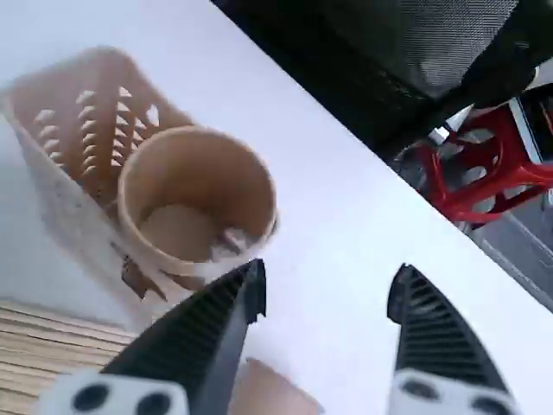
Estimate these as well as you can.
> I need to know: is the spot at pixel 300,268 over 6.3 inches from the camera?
yes
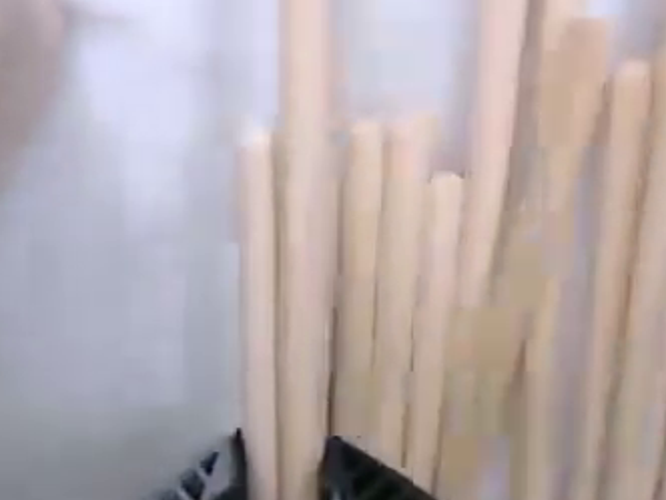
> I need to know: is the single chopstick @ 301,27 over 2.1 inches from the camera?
yes
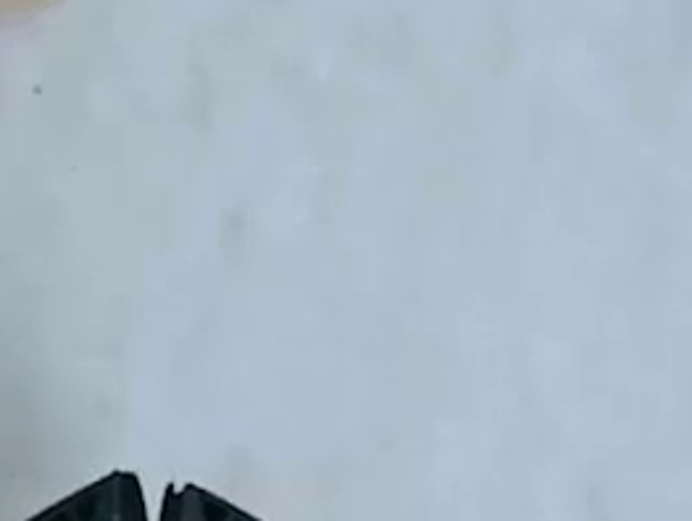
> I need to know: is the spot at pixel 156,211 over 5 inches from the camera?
yes
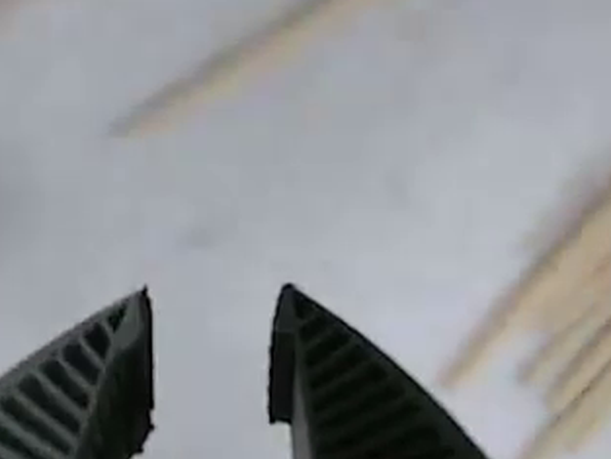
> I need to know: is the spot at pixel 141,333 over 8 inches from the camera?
no
